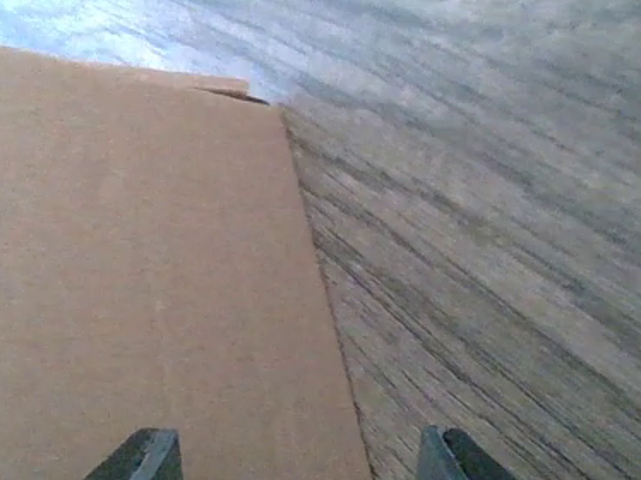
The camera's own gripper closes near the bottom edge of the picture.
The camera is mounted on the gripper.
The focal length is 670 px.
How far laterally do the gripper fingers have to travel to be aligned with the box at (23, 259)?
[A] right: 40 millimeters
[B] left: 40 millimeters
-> B
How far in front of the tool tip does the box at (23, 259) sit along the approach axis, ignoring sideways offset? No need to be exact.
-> 14 millimeters
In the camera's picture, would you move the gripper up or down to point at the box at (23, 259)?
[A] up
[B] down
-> A
